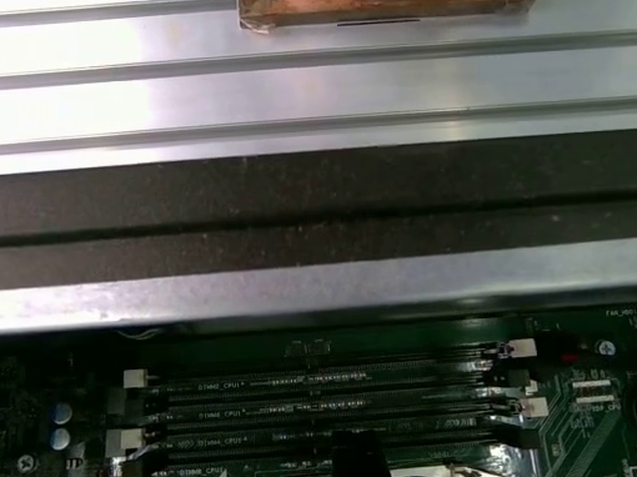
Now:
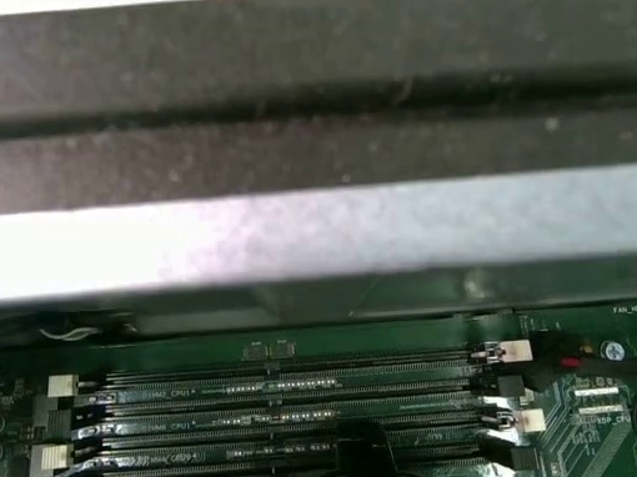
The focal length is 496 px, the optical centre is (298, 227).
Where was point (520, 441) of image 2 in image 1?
[526, 425]
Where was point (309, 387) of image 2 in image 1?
[343, 380]
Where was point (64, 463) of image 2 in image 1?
[138, 445]
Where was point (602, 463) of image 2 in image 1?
[596, 445]
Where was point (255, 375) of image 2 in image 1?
[296, 369]
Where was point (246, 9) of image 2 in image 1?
[392, 155]
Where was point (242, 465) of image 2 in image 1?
[287, 446]
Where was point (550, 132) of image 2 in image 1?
[554, 223]
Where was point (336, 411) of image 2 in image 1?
[367, 400]
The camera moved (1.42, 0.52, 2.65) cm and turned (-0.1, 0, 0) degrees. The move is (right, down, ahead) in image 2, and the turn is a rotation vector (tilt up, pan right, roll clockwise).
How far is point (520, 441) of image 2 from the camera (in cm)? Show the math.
Same point in image 1: (526, 425)
Lens distortion: small
Without the rotation = (526, 425) rotated by (0.1, 0, 0) degrees = (526, 424)
Shift in y = 424 − 441 = -17 px
Pixels from centre = 424 − 227 = 197 px
Depth = (focal length × move down − pixels from centre × move ahead) / shift = (496 × 0.52 − 197 × 2.65) / (-17) = (257.92 − 522.05) / (-17) = -264.13 / (-17) = 15.5 cm
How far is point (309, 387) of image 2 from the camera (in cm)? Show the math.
Same point in image 1: (343, 380)
Lens distortion: small
Without the rotation = (343, 380) rotated by (0.1, 0, 0) degrees = (343, 379)
Shift in x = 343 − 309 = 34 px
Pixels from centre = 343 − 298 = 45 px
Depth = (focal length × move right − pixels from centre × move ahead) / shift = (496 × 1.42 − 45 × 2.65) / 34 = (704.32 − 119.25) / 34 = 585.07 / 34 = 17.2 cm
